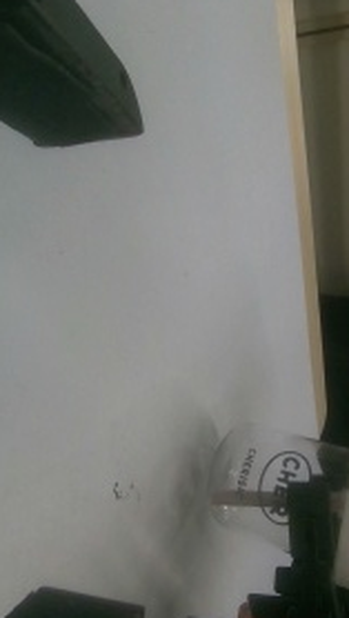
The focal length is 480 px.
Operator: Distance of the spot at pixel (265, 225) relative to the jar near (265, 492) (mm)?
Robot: 206 millimetres
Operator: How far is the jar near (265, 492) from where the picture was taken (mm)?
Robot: 295 millimetres
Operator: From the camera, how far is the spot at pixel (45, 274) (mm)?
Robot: 199 millimetres
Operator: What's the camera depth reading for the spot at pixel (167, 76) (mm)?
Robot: 256 millimetres
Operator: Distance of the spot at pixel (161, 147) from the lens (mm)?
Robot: 259 millimetres
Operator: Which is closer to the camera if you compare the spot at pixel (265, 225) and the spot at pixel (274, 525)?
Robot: the spot at pixel (274, 525)
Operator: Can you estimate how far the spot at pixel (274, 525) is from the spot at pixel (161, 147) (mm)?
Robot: 230 millimetres
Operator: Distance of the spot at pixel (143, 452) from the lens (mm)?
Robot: 281 millimetres
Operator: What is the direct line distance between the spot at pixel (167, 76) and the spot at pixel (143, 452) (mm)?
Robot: 209 millimetres
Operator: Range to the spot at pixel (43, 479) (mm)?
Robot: 212 millimetres
